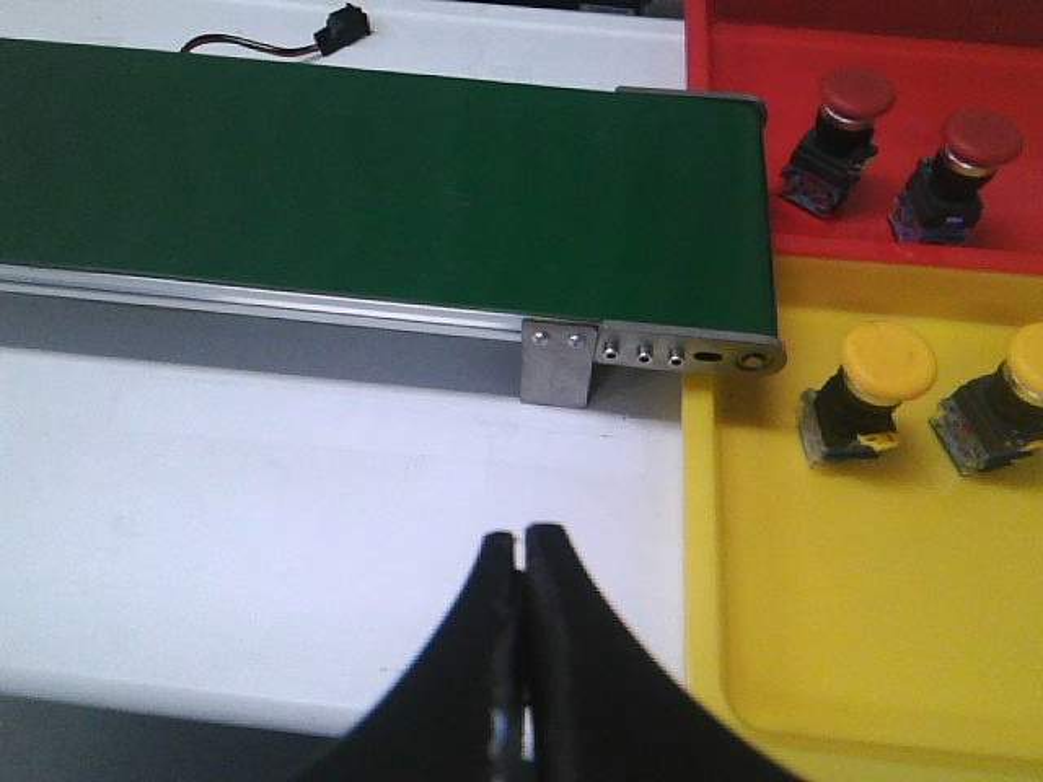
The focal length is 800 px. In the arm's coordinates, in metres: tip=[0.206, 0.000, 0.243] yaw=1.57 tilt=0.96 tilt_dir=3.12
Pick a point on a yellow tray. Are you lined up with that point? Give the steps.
Yellow tray: at (867, 593)
Where the gripper would land if it went straight down: below the image
Gap right in the image ≈ 0.148 m
Gap up in the image ≈ 0.076 m
Image right, in the arm's axes = (cos(yaw), sin(yaw)) = (cos(1.57), sin(1.57)) = (0.001, 1.000)
Image up, in the arm's axes = (-sin(yaw), cos(yaw)) = (-1.000, 0.001)
Move = gap right × image right + gap up × image up = 0.148 × (0.001, 1.000) + 0.076 × (-1.000, 0.001) = (-0.076, 0.148) m
Target = tip + move = (0.206, 0.000) + (-0.076, 0.148) = (0.130, 0.148) m
Distance to move = √((-0.076)² + 0.148²) = 0.166 m
Lined up (within 0.02 m)? 0.166 ≥ 0.02, so no
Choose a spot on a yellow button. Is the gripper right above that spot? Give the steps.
Yellow button: at (888, 362)
Where the gripper would land if it went straight down: below the image
Gap right in the image ≈ 0.148 m
Gap up in the image ≈ 0.144 m
Image right, in the arm's axes = (cos(yaw), sin(yaw)) = (cos(1.57), sin(1.57)) = (0.001, 1.000)
Image up, in the arm's axes = (-sin(yaw), cos(yaw)) = (-1.000, 0.001)
Move = gap right × image right + gap up × image up = 0.148 × (0.001, 1.000) + 0.144 × (-1.000, 0.001) = (-0.144, 0.148) m
Target = tip + move = (0.206, 0.000) + (-0.144, 0.148) = (0.062, 0.148) m
Distance to move = √((-0.144)² + 0.148²) = 0.206 m
Lined up (within 0.02 m)? 0.206 ≥ 0.02, so no
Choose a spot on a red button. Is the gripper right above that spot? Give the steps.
Red button: at (859, 93)
Where the gripper would land if it went straight down: below the image
Gap right in the image ≈ 0.174 m
Gap up in the image ≈ 0.304 m
Image right, in the arm's axes = (cos(yaw), sin(yaw)) = (cos(1.57), sin(1.57)) = (0.001, 1.000)
Image up, in the arm's axes = (-sin(yaw), cos(yaw)) = (-1.000, 0.001)
Move = gap right × image right + gap up × image up = 0.174 × (0.001, 1.000) + 0.304 × (-1.000, 0.001) = (-0.304, 0.174) m
Target = tip + move = (0.206, 0.000) + (-0.304, 0.174) = (-0.098, 0.174) m
Distance to move = √((-0.304)² + 0.174²) = 0.350 m
Lined up (within 0.02 m)? 0.350 ≥ 0.02, so no
